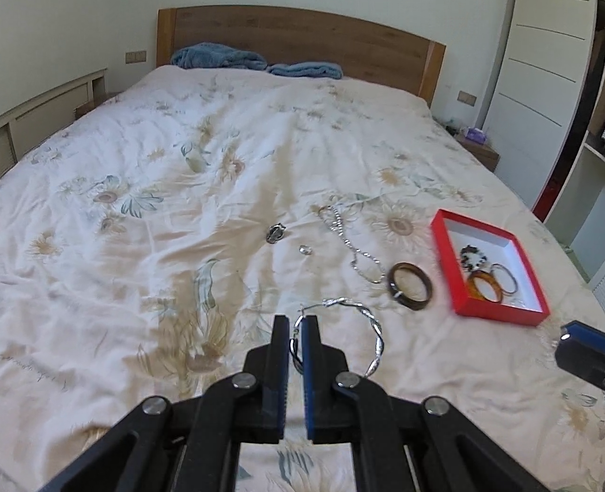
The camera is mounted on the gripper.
[request] Depth reading at the floral bedspread at (111, 284)? [mm] Just the number.
[reply] 297
[request] Is the red tray at (443, 251) nearer the camera than point (499, 81), or is it the reverse?
[reply] red tray at (443, 251)
[request] In this image, which is closer: point (492, 190) or the watch at (276, 233)?
[reply] watch at (276, 233)
[request] what depth is point (487, 130) at
[mm] Just the number.
[reply] 1741
[request] Looking at this photo, what's the depth of point (444, 40)? [mm] Just the number.
[reply] 1424
